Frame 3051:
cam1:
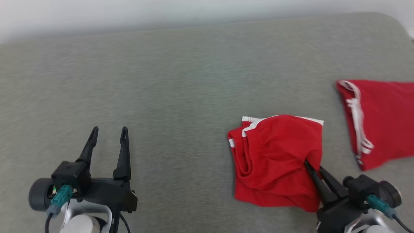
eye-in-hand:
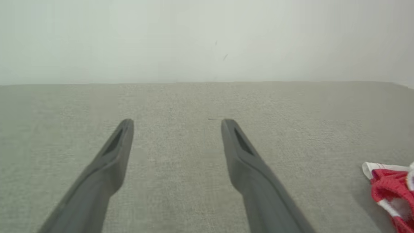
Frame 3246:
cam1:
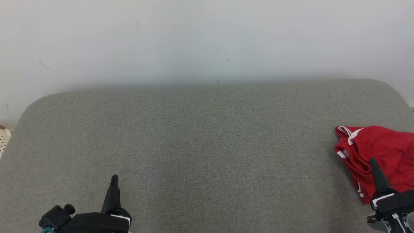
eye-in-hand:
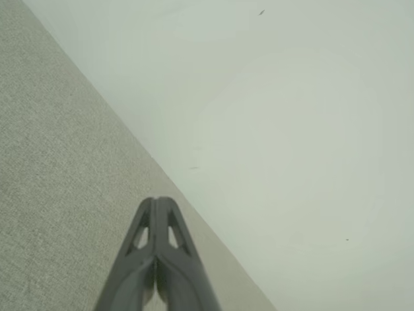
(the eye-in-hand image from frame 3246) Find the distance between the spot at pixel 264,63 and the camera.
0.576 m
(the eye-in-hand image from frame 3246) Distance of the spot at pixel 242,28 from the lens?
0.545 m
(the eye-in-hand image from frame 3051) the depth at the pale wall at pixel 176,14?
0.457 m
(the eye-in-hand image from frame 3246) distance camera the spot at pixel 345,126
0.645 m
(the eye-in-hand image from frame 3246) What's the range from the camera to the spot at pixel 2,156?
0.196 m
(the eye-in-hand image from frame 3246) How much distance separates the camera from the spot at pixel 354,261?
0.817 m
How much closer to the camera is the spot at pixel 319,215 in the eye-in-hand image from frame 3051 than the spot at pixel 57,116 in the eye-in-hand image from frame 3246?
0.070 m
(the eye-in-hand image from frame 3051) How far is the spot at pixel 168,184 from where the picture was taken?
0.204 m
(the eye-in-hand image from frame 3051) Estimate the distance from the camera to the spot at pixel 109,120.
0.266 m
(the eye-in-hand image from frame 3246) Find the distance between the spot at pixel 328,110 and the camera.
0.628 m
